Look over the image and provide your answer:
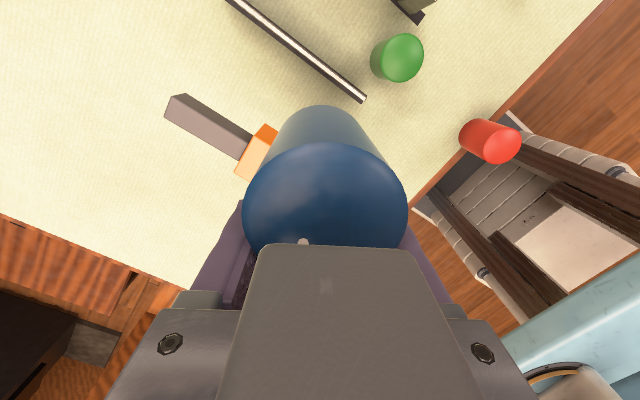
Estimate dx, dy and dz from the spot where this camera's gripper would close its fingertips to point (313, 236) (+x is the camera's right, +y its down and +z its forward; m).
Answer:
(-0.002, 0.022, -0.078)

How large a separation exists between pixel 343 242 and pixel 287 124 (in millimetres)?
70

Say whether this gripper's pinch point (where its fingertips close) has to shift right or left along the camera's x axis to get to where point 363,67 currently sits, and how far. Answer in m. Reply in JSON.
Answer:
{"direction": "right", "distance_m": 0.074}

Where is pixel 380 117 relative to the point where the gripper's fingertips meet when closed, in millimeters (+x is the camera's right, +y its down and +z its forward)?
(112, -143, 297)

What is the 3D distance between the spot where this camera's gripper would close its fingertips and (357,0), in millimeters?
369

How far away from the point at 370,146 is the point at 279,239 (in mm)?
47

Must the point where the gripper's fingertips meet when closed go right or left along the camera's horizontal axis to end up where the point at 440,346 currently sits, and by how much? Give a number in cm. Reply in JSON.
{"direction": "right", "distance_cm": 1.7}

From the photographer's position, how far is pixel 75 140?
0.480 meters

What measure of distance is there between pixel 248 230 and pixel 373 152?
5.1cm

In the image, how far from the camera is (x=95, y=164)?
503mm

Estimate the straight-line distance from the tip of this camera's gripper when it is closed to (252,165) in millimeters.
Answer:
117

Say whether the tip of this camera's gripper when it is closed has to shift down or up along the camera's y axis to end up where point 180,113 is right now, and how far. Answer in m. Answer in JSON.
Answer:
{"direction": "up", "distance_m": 0.073}

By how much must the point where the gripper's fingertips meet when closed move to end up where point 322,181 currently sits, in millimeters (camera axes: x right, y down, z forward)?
(1, 3, -88)

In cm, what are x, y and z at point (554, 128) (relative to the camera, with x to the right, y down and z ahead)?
(116.6, -35.5, 125.9)

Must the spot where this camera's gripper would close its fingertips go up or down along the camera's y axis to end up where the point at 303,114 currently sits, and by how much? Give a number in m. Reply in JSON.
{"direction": "up", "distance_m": 0.036}

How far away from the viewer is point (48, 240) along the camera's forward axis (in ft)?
3.198

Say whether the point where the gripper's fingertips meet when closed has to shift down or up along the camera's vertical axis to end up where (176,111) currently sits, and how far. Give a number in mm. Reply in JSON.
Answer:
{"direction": "up", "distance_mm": 75}

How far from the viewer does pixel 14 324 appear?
5.317 ft

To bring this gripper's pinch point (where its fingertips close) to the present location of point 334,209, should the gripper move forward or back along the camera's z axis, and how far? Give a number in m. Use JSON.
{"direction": "back", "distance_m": 0.083}

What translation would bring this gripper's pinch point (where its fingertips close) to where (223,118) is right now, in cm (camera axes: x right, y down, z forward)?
(-10.0, -7.6, 9.6)
